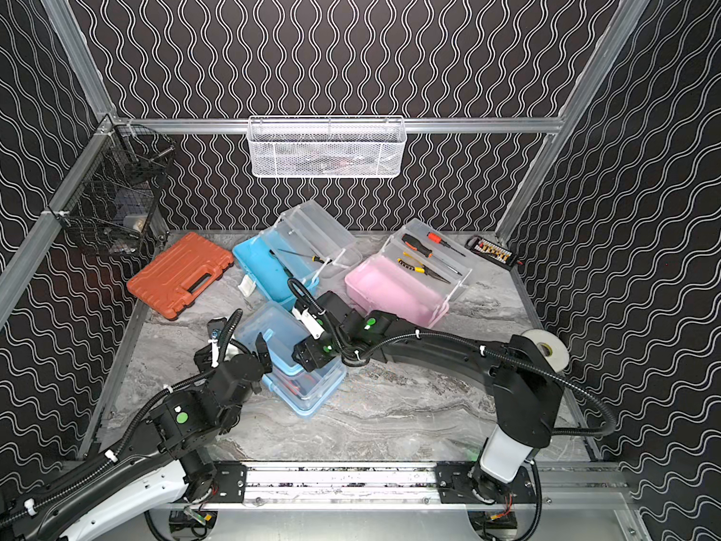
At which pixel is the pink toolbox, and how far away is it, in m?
(415, 275), 1.022 m
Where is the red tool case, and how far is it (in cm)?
(167, 284), 102.7 cm
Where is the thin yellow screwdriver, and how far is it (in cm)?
(314, 259), 104.6 cm
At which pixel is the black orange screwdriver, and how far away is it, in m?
(414, 244), 1.027 m
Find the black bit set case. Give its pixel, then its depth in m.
(497, 252), 1.148 m
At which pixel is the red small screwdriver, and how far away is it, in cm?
(436, 238), 104.6 cm
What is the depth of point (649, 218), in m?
0.694
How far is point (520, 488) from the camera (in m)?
0.749
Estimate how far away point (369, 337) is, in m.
0.599
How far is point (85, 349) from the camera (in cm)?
86.3
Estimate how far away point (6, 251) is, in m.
0.629
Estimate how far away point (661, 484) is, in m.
0.673
